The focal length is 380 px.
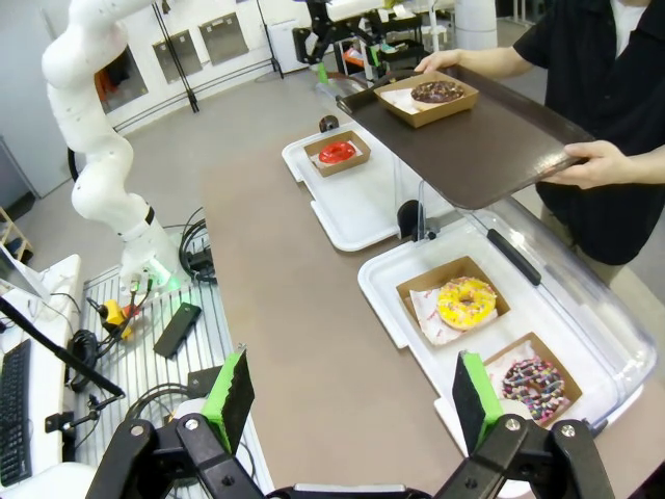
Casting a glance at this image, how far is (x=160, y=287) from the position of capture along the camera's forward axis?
94.8 cm

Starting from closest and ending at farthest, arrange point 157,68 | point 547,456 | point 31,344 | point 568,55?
point 547,456 < point 568,55 < point 31,344 < point 157,68

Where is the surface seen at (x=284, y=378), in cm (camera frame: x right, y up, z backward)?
(-7.7, -19.1, -57.7)

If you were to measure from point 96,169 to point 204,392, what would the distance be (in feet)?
1.799

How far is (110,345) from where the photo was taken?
2.722 ft

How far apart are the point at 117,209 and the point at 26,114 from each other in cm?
383.7

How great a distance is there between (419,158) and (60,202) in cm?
407.0

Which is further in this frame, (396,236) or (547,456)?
(396,236)

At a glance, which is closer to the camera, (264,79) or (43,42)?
(43,42)

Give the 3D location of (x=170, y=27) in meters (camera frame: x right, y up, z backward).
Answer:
(-1.805, 2.581, -3.372)

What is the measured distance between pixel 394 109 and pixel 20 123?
4434 millimetres

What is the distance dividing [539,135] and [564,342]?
32.1 cm

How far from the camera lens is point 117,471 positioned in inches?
2.76

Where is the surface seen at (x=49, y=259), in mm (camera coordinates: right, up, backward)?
(-2412, -3, -2569)

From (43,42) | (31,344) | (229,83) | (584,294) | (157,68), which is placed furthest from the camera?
(229,83)

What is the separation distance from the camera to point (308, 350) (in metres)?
0.603

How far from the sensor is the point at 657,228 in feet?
5.248

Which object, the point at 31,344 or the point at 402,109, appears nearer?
the point at 402,109

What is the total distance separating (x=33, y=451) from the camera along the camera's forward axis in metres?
0.602

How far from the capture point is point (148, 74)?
3.625 metres

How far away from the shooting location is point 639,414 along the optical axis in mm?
401

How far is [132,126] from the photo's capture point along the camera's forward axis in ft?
12.877

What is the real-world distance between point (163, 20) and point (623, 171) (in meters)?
4.440
